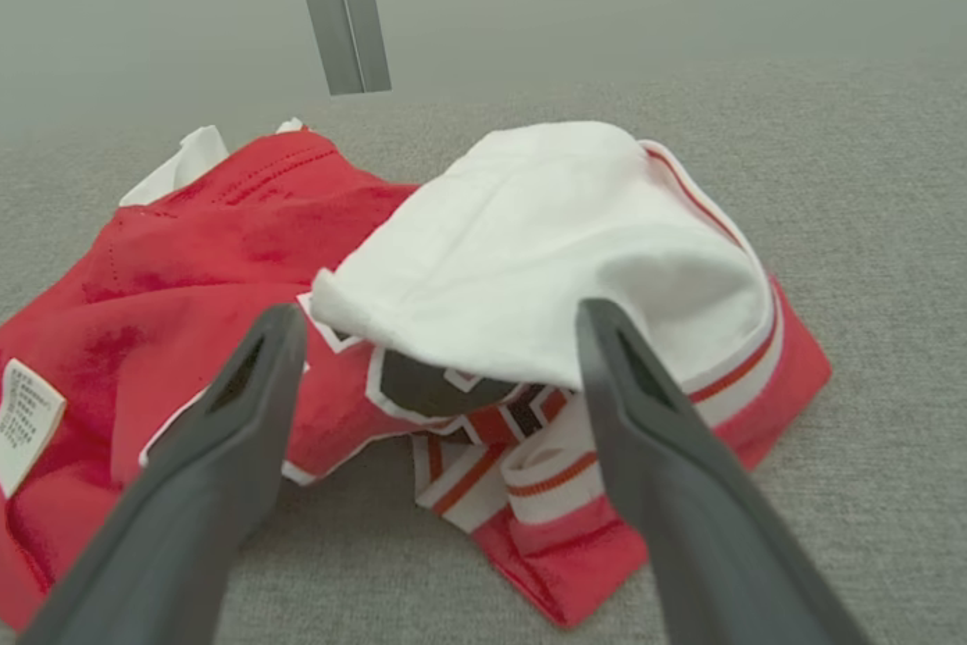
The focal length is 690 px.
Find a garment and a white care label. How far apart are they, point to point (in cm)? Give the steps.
Garment: pixel (209, 253), depth ≈ 20.4 cm
White care label: pixel (29, 413), depth ≈ 19.8 cm
Difference across the image ≈ 6.9 cm
Depth difference = 20.4 − 19.8 = 0.6 cm
Distance = √(difference across the image² + depth difference²) = √(6.9² + 0.6²) = 6.9 cm
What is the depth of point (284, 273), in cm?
19.6
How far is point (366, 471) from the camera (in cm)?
19.9
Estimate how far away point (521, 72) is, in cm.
73.5
